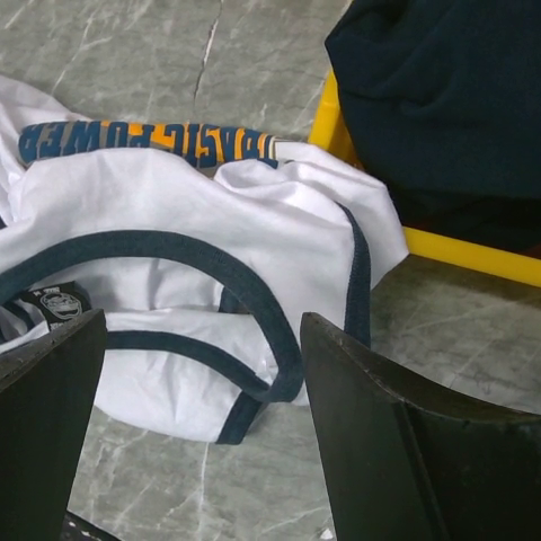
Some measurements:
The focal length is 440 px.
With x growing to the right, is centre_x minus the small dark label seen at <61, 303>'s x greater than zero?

Yes.

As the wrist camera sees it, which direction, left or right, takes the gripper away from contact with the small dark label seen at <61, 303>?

Right.

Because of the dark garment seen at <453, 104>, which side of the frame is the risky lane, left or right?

Right.

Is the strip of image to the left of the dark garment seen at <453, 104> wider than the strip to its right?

Yes.

